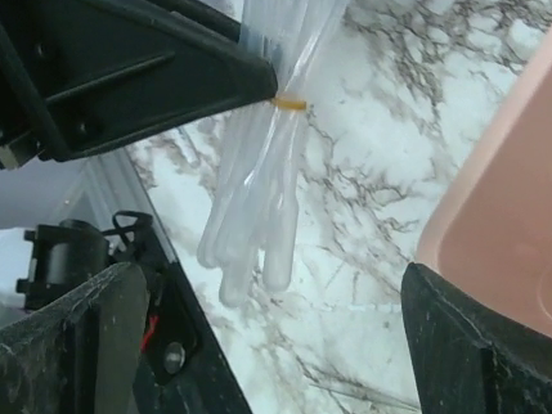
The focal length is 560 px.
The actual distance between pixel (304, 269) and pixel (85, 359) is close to 38.1 cm.
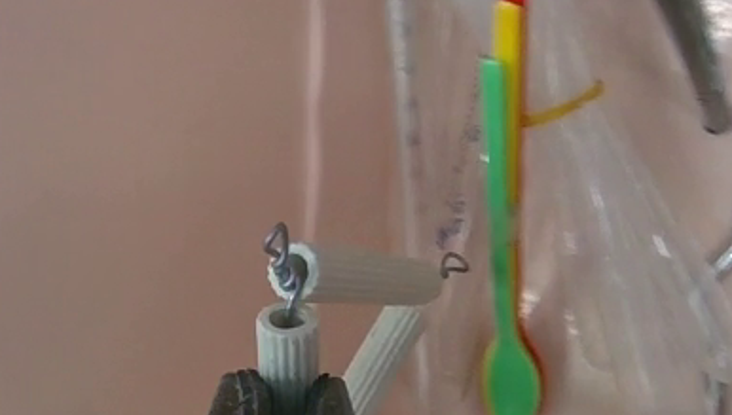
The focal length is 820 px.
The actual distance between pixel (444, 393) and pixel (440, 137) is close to 8.2 cm.
